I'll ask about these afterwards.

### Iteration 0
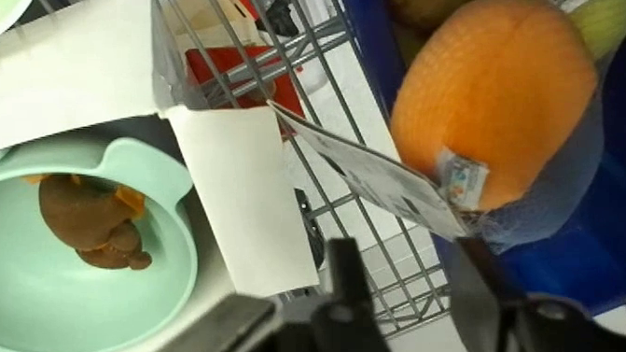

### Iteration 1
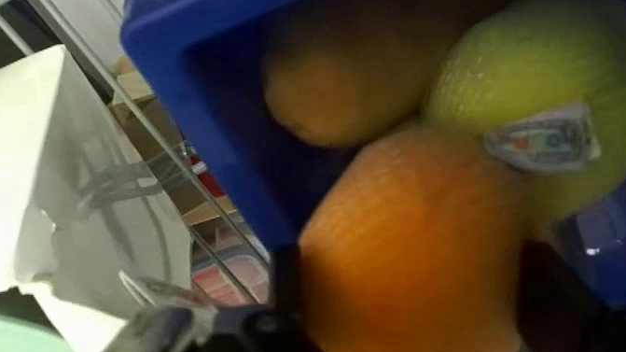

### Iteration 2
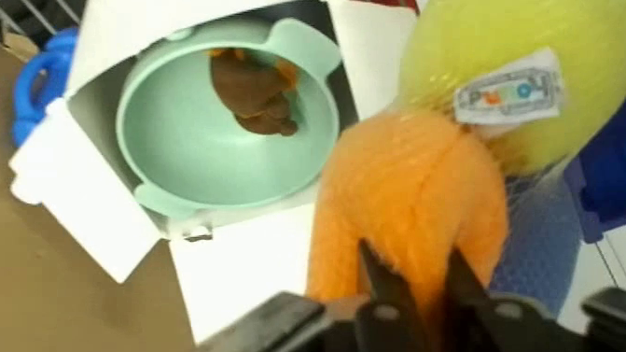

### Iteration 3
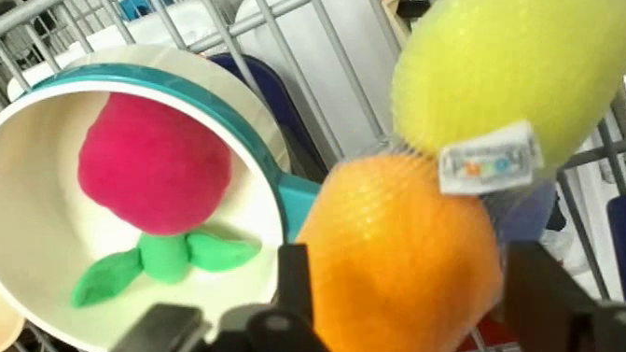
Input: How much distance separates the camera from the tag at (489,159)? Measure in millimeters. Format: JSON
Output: {"estimate_mm": 167}
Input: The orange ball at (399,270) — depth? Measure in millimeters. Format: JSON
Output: {"estimate_mm": 161}
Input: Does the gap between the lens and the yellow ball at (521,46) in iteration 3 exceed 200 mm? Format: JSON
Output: {"estimate": false}
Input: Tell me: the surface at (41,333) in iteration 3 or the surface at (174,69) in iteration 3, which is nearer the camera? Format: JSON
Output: {"estimate": "surface at (174,69) in iteration 3"}
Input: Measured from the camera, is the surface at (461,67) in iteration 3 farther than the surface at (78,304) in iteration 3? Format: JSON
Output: {"estimate": false}
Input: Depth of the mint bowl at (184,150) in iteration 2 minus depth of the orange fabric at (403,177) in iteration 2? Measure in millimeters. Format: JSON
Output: {"estimate_mm": 247}
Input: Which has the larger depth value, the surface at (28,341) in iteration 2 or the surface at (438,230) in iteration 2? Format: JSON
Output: {"estimate": "surface at (28,341) in iteration 2"}
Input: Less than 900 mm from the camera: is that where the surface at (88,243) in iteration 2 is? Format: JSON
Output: {"estimate": true}
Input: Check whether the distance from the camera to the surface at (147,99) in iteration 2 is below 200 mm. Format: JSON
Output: {"estimate": false}
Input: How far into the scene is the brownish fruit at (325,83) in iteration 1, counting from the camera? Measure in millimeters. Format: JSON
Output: {"estimate_mm": 178}
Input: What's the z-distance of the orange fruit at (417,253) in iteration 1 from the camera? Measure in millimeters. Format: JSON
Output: {"estimate_mm": 148}
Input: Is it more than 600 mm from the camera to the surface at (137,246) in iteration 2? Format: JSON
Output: {"estimate": false}
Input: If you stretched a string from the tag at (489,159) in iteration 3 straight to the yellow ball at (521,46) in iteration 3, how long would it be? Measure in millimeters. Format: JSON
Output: {"estimate_mm": 29}
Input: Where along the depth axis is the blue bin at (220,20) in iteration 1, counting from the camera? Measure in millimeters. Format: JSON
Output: {"estimate_mm": 147}
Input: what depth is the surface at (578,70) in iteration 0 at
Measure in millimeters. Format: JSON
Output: {"estimate_mm": 237}
